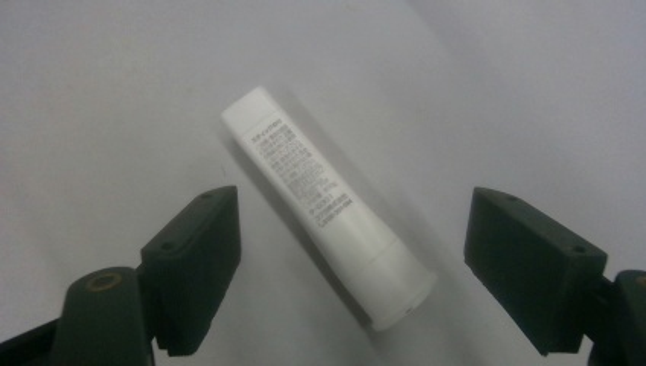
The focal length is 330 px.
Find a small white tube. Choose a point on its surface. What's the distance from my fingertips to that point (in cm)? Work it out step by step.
Where the fingertips would meet: at (348, 202), depth ≈ 11.2 cm
Small white tube: at (389, 282), depth ≈ 9.9 cm
Ahead = object depth − fingertip depth = 9.9 − 11.2 = -1.3 cm
Right of the fingertips ≈ 1.1 cm
Down from the fingertips ≈ 2.3 cm
Distance = √(ahead² + right² + down²) = √((-1.3)² + 1.1² + 2.3²) = 2.9 cm
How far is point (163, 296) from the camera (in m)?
0.064
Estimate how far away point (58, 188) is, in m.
0.128
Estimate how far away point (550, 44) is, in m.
0.144
